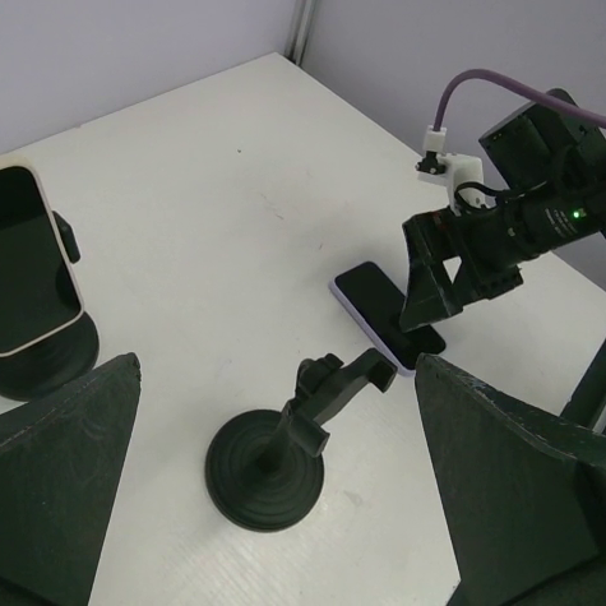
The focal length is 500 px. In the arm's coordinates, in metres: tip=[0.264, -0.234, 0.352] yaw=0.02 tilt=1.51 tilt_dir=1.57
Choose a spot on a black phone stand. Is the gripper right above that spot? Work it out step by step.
Black phone stand: at (31, 373)
Going straight down, the gripper lands at: (200, 558)
Gap right in the picture ≈ -0.171 m
Gap up in the picture ≈ 0.148 m
Picture right, in the arm's axes = (cos(yaw), sin(yaw)) = (cos(0.02), sin(0.02)) = (1.000, 0.020)
Picture up, in the arm's axes = (-sin(yaw), cos(yaw)) = (-0.020, 1.000)
Move = gap right × picture right + gap up × picture up = -0.171 × (1.000, 0.020) + 0.148 × (-0.020, 1.000) = (-0.174, 0.145) m
Target = tip + move = (0.264, -0.234) + (-0.174, 0.145) = (0.090, -0.089) m
Distance to move = √((-0.174)² + 0.145²) = 0.226 m
Lined up (within 0.02 m)? 0.226 ≥ 0.02, so no
